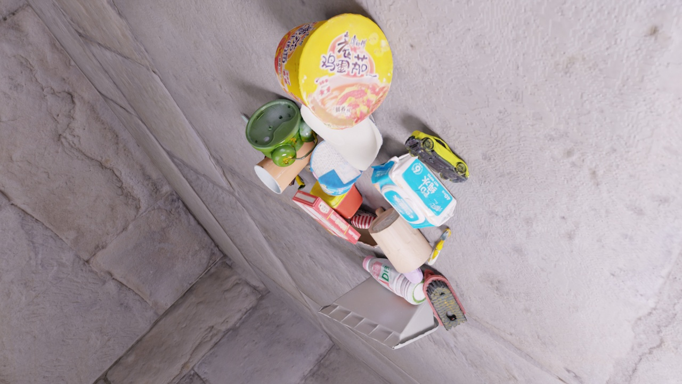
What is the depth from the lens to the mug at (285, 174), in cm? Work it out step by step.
Edge pixels: (314, 141), (268, 188)
Real size across the line of sight ≈ 13.6 cm
Apparent size = √((314 − 268)² + (188 − 141)²) = 66 px
Focal length ≈ 490 px
Depth = focal length × real size / apparent size = 490 × 13.6 / 66 = 101.0 cm
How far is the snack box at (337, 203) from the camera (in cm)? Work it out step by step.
Edge pixels: (315, 182), (357, 211)
Real size across the line of sight ≈ 10.8 cm
Apparent size = √((357 − 315)² + (211 − 182)²) = 51 px
Depth = focal length × real size / apparent size = 490 × 10.8 / 51 = 103.8 cm
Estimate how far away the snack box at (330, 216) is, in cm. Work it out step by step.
Edge pixels: (297, 191), (356, 243)
Real size across the line of sight ≈ 16.2 cm
Apparent size = √((356 − 297)² + (243 − 191)²) = 79 px
Depth = focal length × real size / apparent size = 490 × 16.2 / 79 = 100.5 cm
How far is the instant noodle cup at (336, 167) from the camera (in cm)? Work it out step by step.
Edge pixels: (313, 150), (353, 185)
Real size across the line of sight ≈ 10.1 cm
Apparent size = √((353 − 313)² + (185 − 150)²) = 53 px
Depth = focal length × real size / apparent size = 490 × 10.1 / 53 = 93.4 cm
